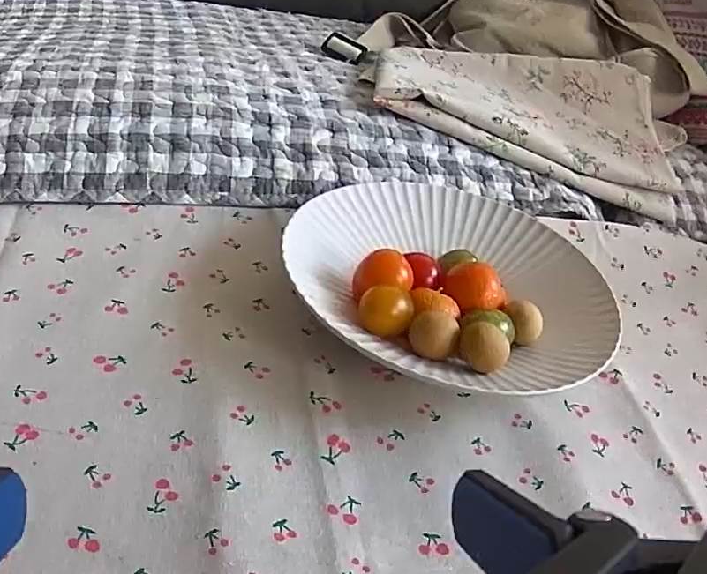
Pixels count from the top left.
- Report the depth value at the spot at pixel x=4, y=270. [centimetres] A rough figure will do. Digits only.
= 38
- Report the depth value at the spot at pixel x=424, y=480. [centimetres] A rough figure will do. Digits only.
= 31
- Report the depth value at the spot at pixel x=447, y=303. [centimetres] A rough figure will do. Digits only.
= 38
